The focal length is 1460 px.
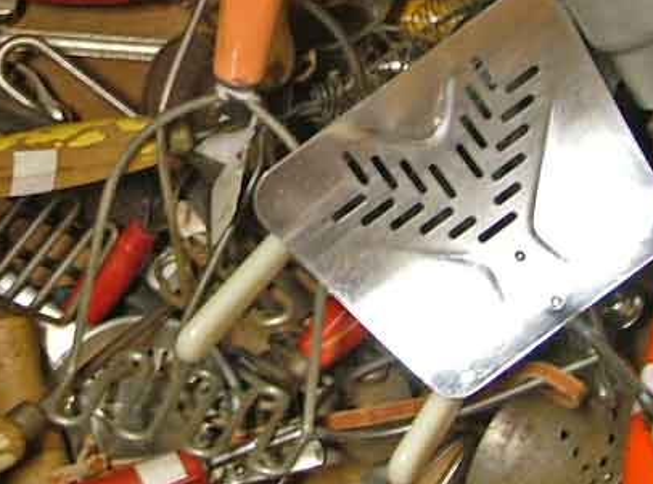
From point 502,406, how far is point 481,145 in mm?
149

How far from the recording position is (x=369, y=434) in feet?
2.78

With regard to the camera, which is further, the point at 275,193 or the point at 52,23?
the point at 52,23

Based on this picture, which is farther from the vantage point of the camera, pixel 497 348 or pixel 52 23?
pixel 52 23

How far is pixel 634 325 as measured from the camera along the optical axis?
0.85 metres

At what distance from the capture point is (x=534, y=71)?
2.65 ft

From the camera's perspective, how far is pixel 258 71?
80 cm

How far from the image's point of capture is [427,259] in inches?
31.8

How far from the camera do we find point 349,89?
89 cm

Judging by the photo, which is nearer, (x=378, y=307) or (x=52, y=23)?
(x=378, y=307)

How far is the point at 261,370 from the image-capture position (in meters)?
0.87

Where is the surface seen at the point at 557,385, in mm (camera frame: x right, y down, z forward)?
(128, 79, 811)

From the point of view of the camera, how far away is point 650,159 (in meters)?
0.84

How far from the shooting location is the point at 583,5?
77 centimetres

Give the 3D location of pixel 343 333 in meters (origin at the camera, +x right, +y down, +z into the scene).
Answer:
(0.01, 0.05, 0.85)

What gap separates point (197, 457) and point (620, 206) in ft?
0.92

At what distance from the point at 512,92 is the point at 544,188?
0.06m

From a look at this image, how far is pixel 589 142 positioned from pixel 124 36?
336 millimetres

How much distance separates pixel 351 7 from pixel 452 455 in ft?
0.96

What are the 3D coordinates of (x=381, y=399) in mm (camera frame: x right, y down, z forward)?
(33, 93, 873)

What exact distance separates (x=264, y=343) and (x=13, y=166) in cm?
18
